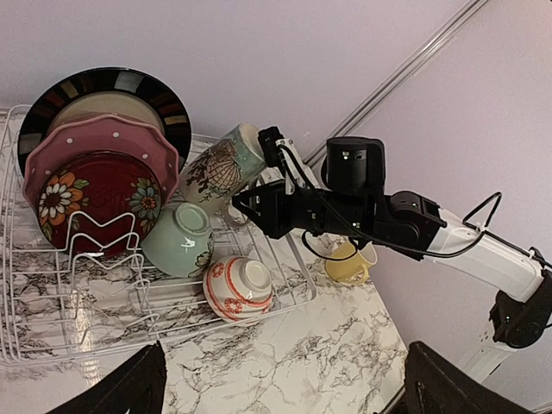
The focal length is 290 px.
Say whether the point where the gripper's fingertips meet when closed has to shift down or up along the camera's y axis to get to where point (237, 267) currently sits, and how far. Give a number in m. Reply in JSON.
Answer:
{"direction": "down", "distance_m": 0.024}

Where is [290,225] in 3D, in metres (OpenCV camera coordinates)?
(0.012, 0.017, 0.395)

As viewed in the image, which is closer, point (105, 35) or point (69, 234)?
point (69, 234)

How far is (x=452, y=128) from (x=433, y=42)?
264 millimetres

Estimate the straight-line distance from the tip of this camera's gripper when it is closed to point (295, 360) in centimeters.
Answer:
41.1

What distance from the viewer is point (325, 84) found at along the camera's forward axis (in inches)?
27.31

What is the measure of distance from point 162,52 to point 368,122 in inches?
24.61

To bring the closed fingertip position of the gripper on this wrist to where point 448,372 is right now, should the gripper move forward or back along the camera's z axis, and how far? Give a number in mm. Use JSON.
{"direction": "back", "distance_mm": 26}

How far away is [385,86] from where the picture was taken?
2.523 ft

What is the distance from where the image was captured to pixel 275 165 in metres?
0.388

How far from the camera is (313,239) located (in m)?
0.699

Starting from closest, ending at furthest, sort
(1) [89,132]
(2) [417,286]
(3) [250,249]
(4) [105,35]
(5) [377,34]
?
(1) [89,132] < (4) [105,35] < (3) [250,249] < (5) [377,34] < (2) [417,286]

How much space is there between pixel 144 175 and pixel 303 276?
389 millimetres

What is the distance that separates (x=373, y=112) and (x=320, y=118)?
17.2 cm

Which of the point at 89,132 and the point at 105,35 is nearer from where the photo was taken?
the point at 89,132

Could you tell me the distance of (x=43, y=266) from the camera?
10.96 inches

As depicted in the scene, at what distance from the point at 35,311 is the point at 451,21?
108.1 centimetres

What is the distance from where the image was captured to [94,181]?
0.920 feet

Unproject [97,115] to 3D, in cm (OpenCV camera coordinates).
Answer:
(-18.2, -9.6, 23.8)

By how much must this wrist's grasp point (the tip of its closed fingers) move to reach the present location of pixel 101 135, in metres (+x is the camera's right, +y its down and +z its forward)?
(-0.185, -0.132, 0.159)

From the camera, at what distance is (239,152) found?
39.0 centimetres

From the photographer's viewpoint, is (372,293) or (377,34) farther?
(372,293)

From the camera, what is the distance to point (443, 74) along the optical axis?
0.668 metres

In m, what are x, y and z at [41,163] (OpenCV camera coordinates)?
(-0.245, -0.050, 0.225)

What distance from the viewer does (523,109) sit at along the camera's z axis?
52.6 centimetres

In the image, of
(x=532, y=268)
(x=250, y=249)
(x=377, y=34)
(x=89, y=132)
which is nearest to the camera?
(x=89, y=132)

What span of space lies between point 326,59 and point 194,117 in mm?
337
